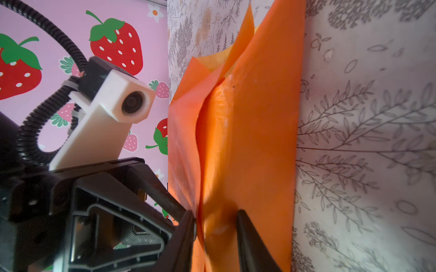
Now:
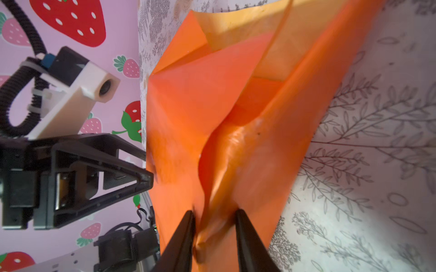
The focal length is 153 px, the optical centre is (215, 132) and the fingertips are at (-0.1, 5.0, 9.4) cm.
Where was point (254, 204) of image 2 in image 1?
[256, 207]
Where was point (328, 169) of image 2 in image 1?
[334, 176]
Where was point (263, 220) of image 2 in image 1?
[270, 226]
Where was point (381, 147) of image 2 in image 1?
[383, 151]
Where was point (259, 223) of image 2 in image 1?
[266, 230]
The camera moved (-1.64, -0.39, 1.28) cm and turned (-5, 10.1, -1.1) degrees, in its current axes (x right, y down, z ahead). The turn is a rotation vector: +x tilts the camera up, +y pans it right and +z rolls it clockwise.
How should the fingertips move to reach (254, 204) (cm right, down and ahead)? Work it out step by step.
Match in image 1: (256, 207)
Lens distortion: small
With the camera's turn undone = (256, 207) rotated by (5, -10.1, 1.1) degrees = (226, 190)
Disparity in x = 226 - 254 = -28 px
Pixels from centre = 226 - 215 = 11 px
Depth = (focal length * move right - pixels from centre * move ahead) / disparity = (153 * (-1.64) - 11 * 1.28) / (-28) = (-250.92 - 14.08) / (-28) = -265 / (-28) = 9.5 cm
Right of the camera: about 2.4 cm
Down from the camera: about 4.2 cm
From the fingertips = (right, down, depth) - fingertips = (2.4, 4.2, 9.5) - (-0.1, 5.0, 9.4) = (2.5, -0.8, 0.1) cm
Is that point where the fingertips would close? maybe
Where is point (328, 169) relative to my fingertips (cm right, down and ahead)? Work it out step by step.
Match in image 1: (334, 176)
Lens distortion: small
With the camera's turn undone = (334, 176) rotated by (5, -10.1, 1.1) degrees = (293, 160)
Disparity in x = 293 - 328 = -35 px
Pixels from centre = 293 - 215 = 78 px
Depth = (focal length * move right - pixels from centre * move ahead) / disparity = (153 * (-1.64) - 78 * 1.28) / (-35) = (-250.92 - 99.84) / (-35) = -350.76 / (-35) = 10.0 cm
Right of the camera = (x - centre x) * depth / focal length = (328 - 215) * 10.0 / 153 = 7.4 cm
Down from the camera = (y - centre y) * depth / focal length = (169 - 132) * 10.0 / 153 = 2.4 cm
From the fingertips = (right, down, depth) - fingertips = (7.4, 2.4, 10.0) - (-0.1, 5.0, 9.4) = (7.5, -2.6, 0.6) cm
Is that point where the fingertips would close? no
